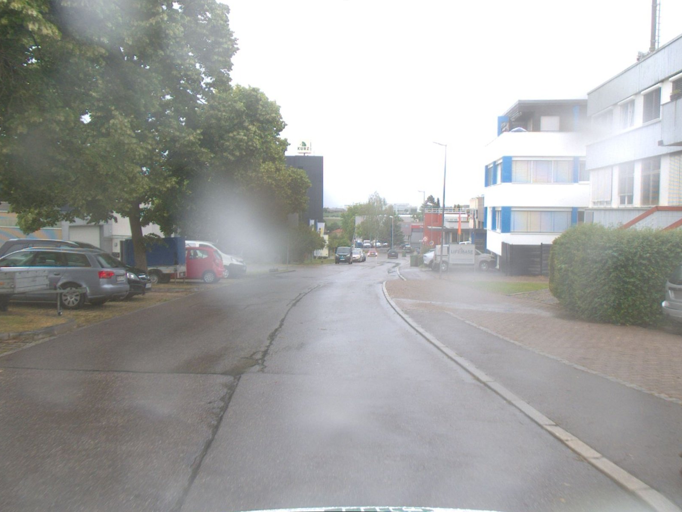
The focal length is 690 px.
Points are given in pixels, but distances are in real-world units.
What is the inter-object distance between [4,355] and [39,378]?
207 cm

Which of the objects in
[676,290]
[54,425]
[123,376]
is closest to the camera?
[54,425]

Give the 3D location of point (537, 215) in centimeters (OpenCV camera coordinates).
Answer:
(1323, -259, 4628)

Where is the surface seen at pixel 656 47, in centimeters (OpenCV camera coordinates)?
(219, -138, 476)

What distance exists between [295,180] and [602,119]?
112 ft

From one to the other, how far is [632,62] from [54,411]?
19.2ft

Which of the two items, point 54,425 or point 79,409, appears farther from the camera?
point 79,409

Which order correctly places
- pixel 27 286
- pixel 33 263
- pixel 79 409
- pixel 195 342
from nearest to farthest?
1. pixel 79 409
2. pixel 195 342
3. pixel 27 286
4. pixel 33 263

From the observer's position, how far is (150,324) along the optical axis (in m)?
14.4

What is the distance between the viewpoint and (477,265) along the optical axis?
47.5 meters

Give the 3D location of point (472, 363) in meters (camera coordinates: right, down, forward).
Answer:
(1.90, 1.48, 9.99)

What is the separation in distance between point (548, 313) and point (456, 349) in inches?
273

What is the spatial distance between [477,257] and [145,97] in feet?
119

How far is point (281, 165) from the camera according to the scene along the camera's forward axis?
123 feet

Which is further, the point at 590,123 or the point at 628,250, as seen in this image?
the point at 628,250

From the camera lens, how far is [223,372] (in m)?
8.91

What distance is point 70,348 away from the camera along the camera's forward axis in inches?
426

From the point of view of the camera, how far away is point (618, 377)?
874 centimetres

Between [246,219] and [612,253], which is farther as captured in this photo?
[246,219]

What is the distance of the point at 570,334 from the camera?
13300 mm

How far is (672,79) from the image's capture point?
4.76 meters

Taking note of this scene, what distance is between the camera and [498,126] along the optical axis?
51126mm

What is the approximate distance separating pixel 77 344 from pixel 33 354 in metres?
1.09
